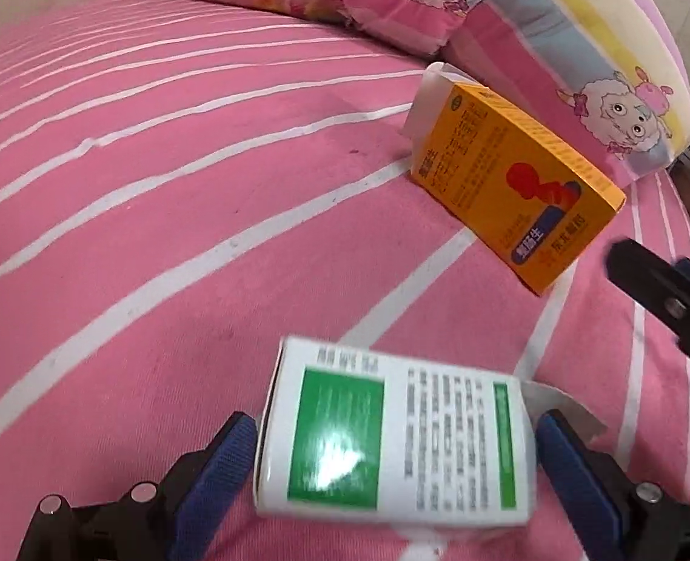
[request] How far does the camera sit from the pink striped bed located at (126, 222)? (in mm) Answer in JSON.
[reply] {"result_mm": 149}
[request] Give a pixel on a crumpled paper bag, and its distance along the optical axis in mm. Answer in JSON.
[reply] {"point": null, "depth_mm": null}
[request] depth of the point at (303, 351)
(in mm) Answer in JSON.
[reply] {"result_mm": 87}
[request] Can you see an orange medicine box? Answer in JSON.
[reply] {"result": true}
